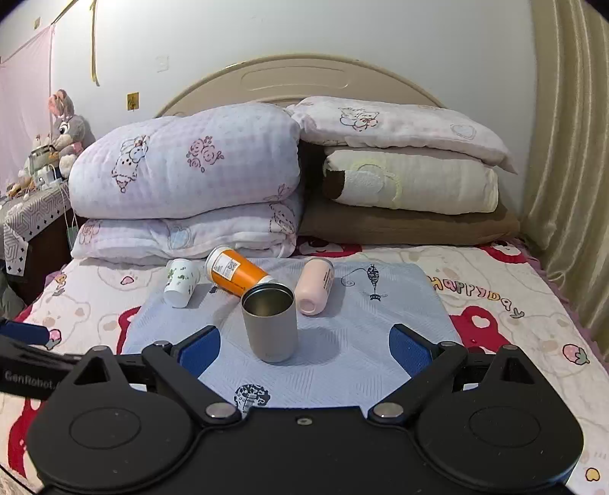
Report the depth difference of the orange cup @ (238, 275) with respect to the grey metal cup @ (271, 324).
Around 146 millimeters
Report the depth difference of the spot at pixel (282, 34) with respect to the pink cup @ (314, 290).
Around 354 millimeters
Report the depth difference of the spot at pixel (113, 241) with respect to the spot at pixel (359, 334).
Around 145 millimeters
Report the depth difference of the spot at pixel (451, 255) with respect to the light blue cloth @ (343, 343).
Around 236 millimeters
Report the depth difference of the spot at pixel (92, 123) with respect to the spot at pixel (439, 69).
Around 217 millimeters
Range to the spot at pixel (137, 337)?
Around 441 millimeters
